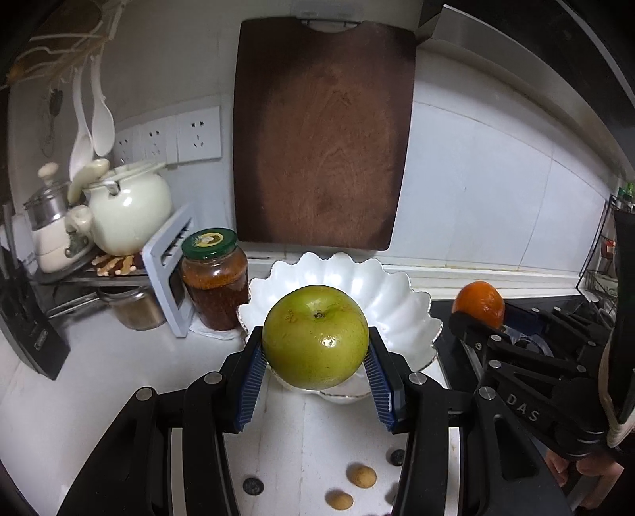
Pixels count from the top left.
Prompt: Can you tell how far the white scalloped bowl at (400, 302) is from the camera? Use mm.
Response: About 392 mm.

Prompt: depth from camera for the green apple at (316, 336)
Use mm.
Response: About 88 mm.

Prompt: how far away is the jar at (214, 278) from the camera in this shot
Use mm.
Response: About 303 mm.

Prompt: Identify whichever of the teapot at (126, 206) and pixel (453, 229) lies farther from the camera.
Response: Pixel (453, 229).

Prompt: Give me the range from the camera to the cutting board at (322, 135). Use mm.
Response: About 315 mm.

Prompt: What depth does the camera see pixel (435, 246) at? Use mm.
Response: About 448 mm.

